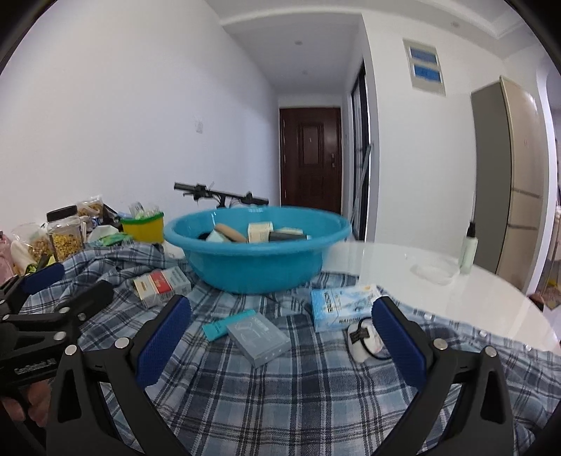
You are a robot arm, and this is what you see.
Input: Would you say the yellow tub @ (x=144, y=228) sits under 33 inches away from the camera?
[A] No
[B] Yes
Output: [B]
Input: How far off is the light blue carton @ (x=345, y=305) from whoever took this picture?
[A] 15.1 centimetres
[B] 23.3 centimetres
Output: [B]
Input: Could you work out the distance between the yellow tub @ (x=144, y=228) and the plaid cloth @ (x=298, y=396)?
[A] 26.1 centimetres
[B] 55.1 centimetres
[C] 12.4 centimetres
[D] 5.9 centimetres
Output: [B]
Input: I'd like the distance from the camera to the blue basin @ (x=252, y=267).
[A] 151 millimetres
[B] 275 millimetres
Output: [B]
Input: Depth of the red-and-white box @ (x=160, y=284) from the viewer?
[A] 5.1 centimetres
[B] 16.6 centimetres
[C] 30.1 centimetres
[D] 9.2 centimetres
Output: [C]
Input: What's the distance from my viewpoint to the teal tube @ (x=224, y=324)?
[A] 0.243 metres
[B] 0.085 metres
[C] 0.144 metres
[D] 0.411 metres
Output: [A]
